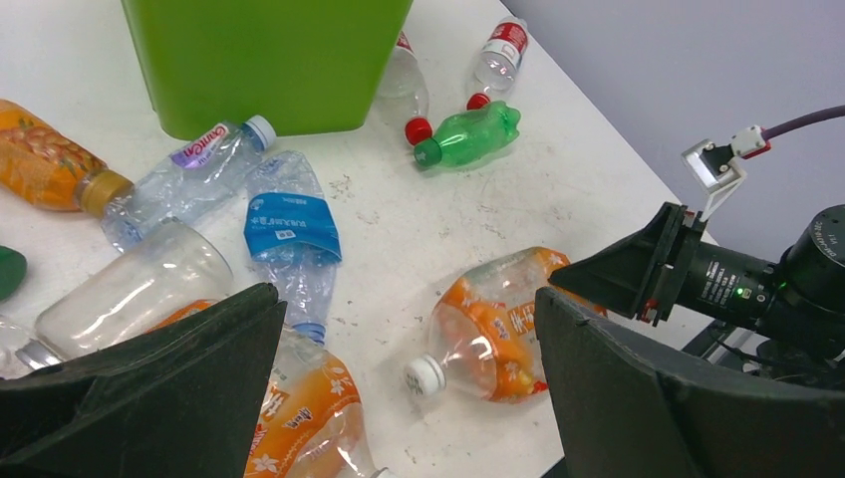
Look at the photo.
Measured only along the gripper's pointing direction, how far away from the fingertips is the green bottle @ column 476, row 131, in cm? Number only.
36.1
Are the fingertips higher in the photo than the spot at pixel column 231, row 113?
no
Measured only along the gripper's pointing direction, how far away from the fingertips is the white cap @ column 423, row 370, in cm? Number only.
6.3
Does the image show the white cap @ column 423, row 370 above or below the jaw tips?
below
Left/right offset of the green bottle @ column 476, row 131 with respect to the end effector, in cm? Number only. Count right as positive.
7.0
